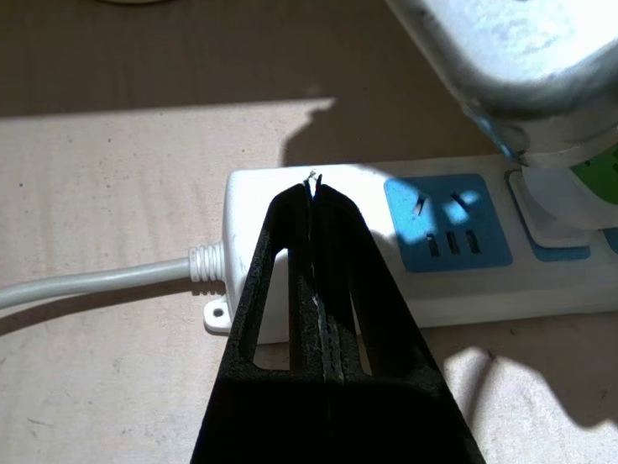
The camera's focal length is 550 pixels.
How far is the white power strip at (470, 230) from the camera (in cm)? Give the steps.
Physical size ≈ 5.2 cm
Endpoints: (466, 157), (476, 321)
Size in pixels = √((476 - 466)² + (321 - 157)²) = 164 px
Distance = focal length · physical size / size in pixels = 550 · 5.2 / 164 = 17.4 cm
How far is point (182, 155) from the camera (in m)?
0.23
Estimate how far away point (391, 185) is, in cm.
16.7
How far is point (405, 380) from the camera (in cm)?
7.8
